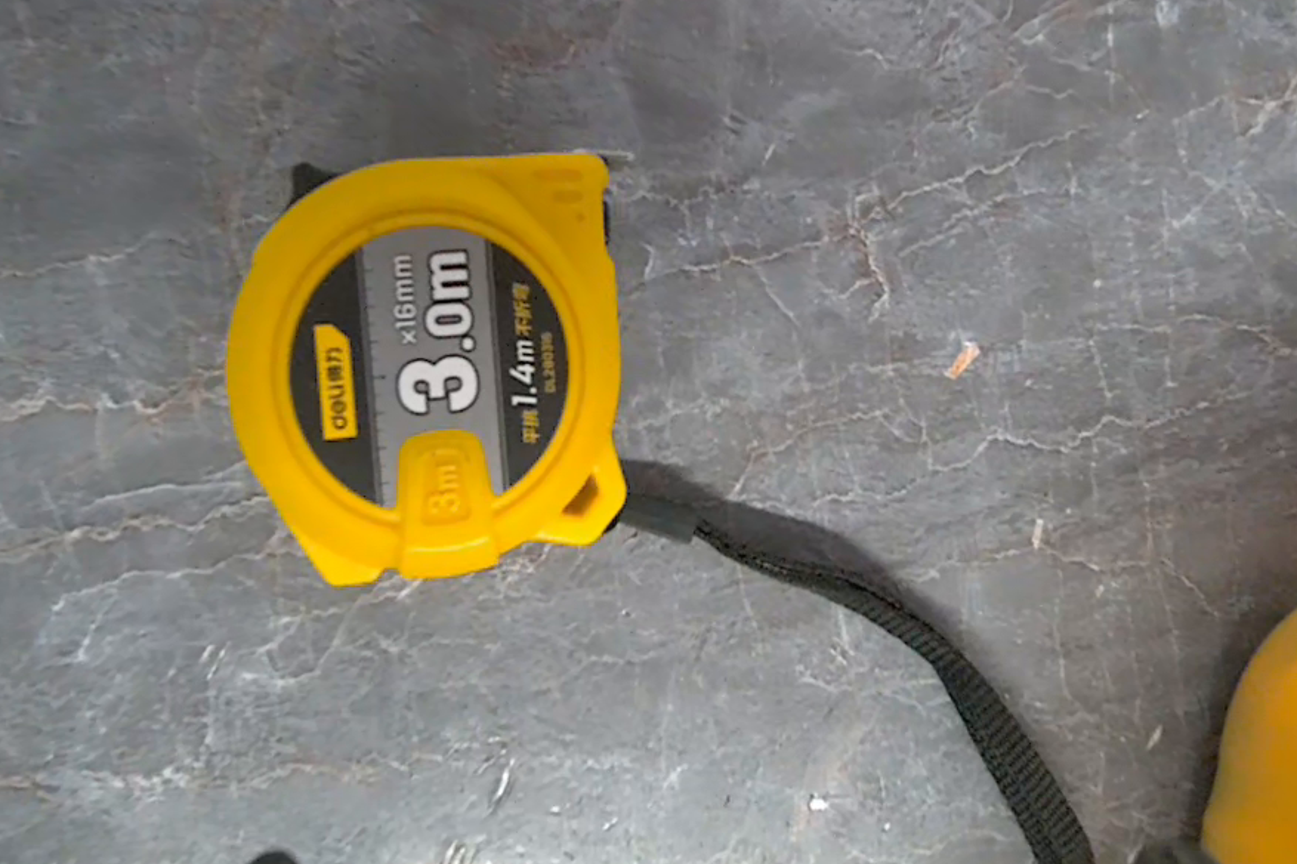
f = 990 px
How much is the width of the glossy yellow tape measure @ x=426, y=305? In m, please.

0.056 m

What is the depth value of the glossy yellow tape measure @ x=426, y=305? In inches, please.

5.8 in

